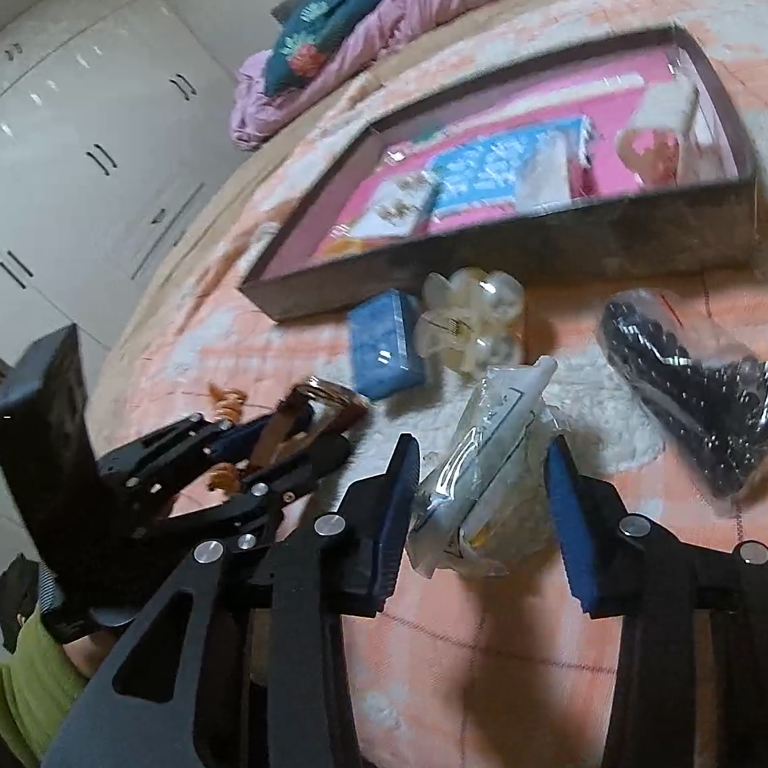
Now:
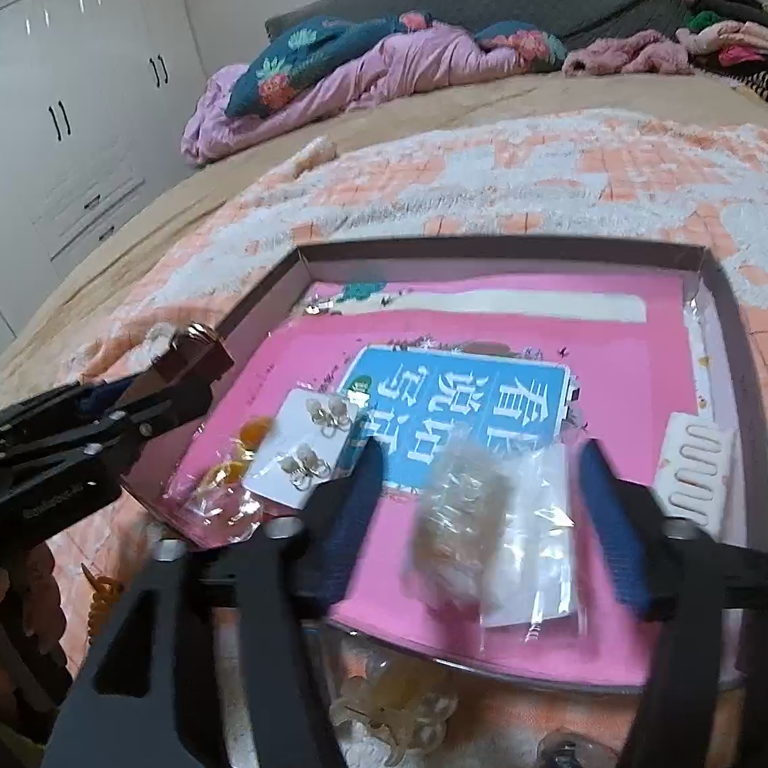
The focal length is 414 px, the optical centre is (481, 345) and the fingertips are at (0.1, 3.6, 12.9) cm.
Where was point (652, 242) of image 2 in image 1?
[634, 33]
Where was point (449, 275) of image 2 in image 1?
[489, 103]
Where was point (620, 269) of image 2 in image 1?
[616, 58]
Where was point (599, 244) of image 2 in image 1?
[593, 45]
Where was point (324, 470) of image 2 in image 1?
[413, 209]
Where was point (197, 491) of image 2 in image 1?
[328, 256]
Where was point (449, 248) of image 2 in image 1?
[484, 84]
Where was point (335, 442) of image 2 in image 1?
[419, 194]
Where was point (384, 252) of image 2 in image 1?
[436, 104]
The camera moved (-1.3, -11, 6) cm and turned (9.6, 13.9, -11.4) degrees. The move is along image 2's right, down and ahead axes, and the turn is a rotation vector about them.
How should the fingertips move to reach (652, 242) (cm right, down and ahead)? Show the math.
Same point in image 1: (634, 33)
Lens distortion: too large to triangulate
Depth by eye ≈ 22.9 cm
Right of the camera ≈ 10.3 cm
Down from the camera ≈ -6.2 cm
From the fingertips = (right, down, depth) − fingertips = (10.3, -6.2, 22.9) − (0.1, 3.6, 12.9) = (10.2, -9.8, 10.0) cm
Would the fingertips close on that exact spot? no
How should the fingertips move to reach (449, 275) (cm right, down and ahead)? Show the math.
Same point in image 1: (489, 103)
Lens distortion: too large to triangulate
Depth by eye ≈ 28.3 cm
Right of the camera = (x − centre x) × depth / focal length = (449 − 481) × 28.3 / 414 = -2.2 cm
Down from the camera = (y − centre y) × depth / focal length = (275 − 345) × 28.3 / 414 = -4.8 cm
From the fingertips = (right, down, depth) − fingertips = (-2.2, -4.8, 28.3) − (0.1, 3.6, 12.9) = (-2.3, -8.4, 15.4) cm
Would the fingertips close on that exact spot? no
